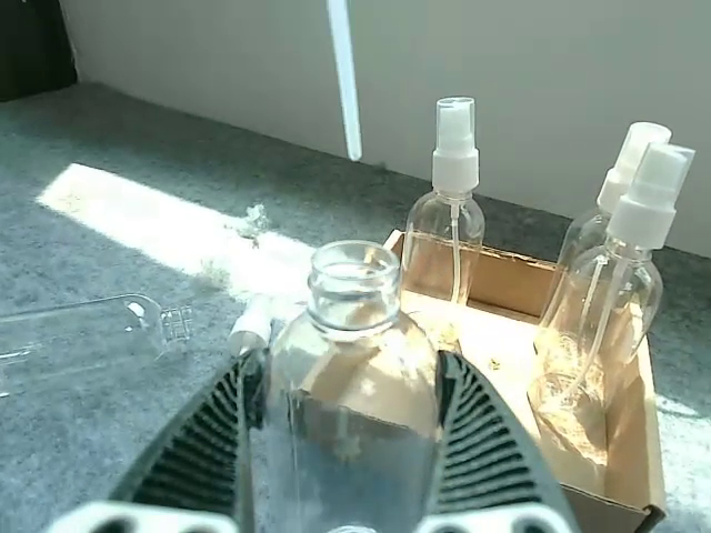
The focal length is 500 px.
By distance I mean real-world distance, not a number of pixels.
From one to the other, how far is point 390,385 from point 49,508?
19.3cm

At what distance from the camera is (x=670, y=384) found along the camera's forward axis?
0.951 ft

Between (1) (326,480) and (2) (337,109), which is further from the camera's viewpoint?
(2) (337,109)

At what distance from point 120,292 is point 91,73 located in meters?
0.431

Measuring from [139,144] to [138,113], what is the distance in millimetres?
96

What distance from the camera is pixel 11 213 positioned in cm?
39.7

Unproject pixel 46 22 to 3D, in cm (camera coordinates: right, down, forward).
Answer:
(-38.9, -29.5, 60.0)

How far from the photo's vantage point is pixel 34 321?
0.301 metres

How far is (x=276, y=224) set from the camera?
0.408 metres

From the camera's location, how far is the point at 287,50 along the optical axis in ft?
1.588

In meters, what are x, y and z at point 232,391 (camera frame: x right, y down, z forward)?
(-0.028, 0.026, 0.104)

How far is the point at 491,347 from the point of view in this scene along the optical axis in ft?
1.002

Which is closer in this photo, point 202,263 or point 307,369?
point 307,369

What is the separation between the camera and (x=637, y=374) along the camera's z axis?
0.247m

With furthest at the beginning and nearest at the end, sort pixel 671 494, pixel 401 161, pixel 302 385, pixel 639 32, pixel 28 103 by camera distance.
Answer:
pixel 28 103 > pixel 401 161 > pixel 639 32 > pixel 671 494 > pixel 302 385

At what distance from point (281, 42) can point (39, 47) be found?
0.345m

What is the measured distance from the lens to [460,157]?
0.232m

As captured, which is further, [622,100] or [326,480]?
[622,100]

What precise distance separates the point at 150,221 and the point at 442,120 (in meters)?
0.273

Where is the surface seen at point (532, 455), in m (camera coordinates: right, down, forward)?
(0.027, 0.032, 0.085)

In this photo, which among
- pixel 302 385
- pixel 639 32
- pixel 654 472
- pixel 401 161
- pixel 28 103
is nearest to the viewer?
pixel 302 385

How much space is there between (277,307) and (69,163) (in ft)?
0.971

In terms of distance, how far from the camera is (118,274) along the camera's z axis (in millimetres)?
343
